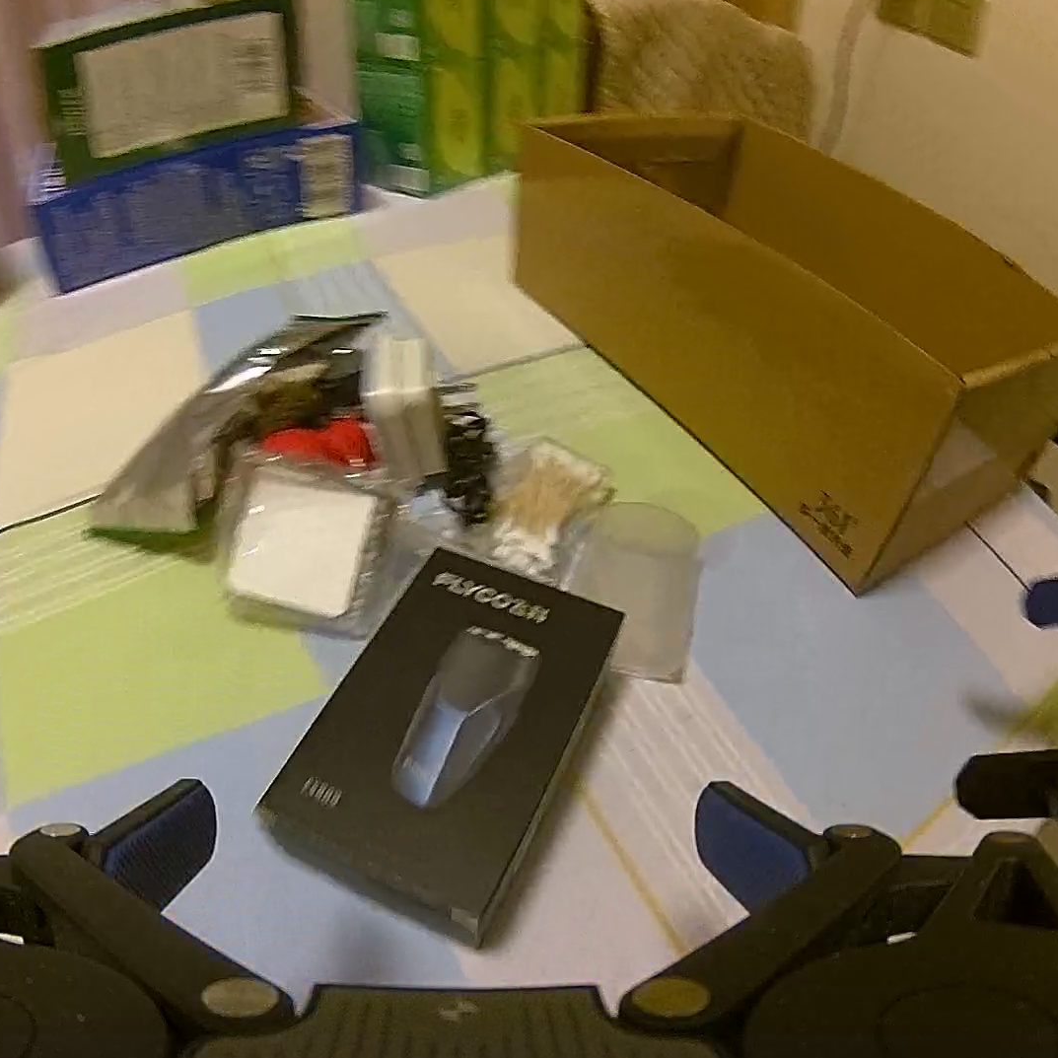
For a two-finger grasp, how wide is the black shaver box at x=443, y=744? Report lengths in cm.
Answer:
8.0 centimeters
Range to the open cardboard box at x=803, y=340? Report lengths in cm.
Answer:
29.5 centimeters
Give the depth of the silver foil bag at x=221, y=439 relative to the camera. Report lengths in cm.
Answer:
33.7 centimeters
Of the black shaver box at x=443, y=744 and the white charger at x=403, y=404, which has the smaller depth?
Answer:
the black shaver box
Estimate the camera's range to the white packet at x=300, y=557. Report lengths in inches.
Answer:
12.0 inches
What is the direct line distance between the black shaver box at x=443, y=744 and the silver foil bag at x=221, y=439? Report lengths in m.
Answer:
0.195 meters
